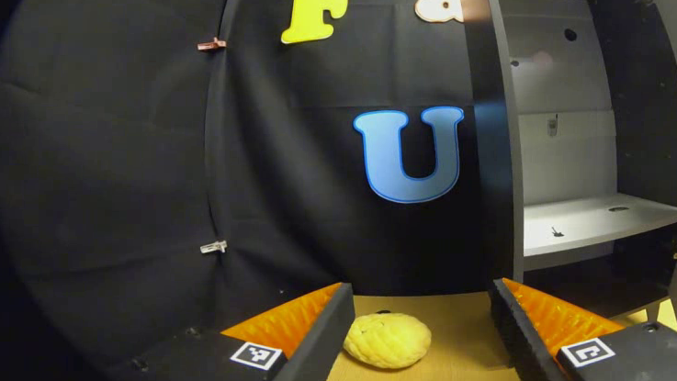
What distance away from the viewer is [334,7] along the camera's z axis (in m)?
0.801

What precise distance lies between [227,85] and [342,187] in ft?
1.820

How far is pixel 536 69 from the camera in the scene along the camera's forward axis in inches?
20.80

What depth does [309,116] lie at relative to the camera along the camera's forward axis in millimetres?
850

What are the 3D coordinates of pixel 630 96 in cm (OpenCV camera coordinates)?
(64.2, -21.8, 37.7)

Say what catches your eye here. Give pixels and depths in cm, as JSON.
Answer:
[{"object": "yellow bun", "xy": [387, 340], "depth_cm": 51.9}, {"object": "shelf", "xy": [600, 221], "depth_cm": 35.7}, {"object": "cabinet", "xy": [569, 116], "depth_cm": 51.7}]

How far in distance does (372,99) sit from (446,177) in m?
0.333

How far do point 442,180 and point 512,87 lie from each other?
1.609 feet

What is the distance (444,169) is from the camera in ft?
2.543

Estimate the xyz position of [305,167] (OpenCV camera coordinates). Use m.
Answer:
(-0.100, -0.074, 0.873)

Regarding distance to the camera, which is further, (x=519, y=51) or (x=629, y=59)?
(x=519, y=51)

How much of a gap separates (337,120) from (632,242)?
2.880ft

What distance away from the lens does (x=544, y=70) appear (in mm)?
522

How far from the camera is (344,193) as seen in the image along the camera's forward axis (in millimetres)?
856

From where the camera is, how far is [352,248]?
882 millimetres

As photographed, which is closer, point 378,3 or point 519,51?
point 519,51

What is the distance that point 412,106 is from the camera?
77.5 cm

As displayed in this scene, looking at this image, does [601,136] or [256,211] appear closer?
[601,136]
